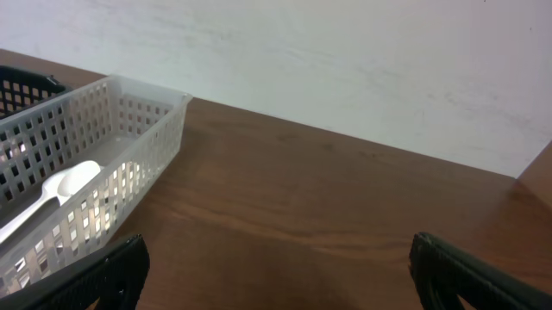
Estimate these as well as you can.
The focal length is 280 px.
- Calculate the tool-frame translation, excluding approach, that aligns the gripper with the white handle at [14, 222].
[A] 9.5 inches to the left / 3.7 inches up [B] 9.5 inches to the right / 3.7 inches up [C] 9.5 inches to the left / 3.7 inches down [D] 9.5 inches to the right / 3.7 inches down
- [C] 9.5 inches to the left / 3.7 inches down
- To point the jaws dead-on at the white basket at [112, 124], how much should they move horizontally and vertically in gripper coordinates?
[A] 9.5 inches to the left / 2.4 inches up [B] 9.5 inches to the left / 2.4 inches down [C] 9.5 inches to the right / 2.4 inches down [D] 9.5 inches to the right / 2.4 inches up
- [B] 9.5 inches to the left / 2.4 inches down
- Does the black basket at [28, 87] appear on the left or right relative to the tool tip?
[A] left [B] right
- [A] left
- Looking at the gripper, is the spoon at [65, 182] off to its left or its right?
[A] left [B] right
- [A] left
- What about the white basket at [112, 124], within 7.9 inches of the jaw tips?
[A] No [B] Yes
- [A] No
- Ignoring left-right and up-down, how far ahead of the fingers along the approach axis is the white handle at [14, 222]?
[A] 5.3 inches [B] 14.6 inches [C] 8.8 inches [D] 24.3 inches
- [A] 5.3 inches
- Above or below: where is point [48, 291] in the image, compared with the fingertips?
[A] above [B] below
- [B] below
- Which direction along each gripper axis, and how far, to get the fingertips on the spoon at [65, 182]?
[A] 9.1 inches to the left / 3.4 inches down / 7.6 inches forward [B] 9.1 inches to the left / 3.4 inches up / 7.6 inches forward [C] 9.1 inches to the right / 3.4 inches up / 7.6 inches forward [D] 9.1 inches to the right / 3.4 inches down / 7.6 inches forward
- [A] 9.1 inches to the left / 3.4 inches down / 7.6 inches forward
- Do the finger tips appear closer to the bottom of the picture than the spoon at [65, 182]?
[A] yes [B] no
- [A] yes
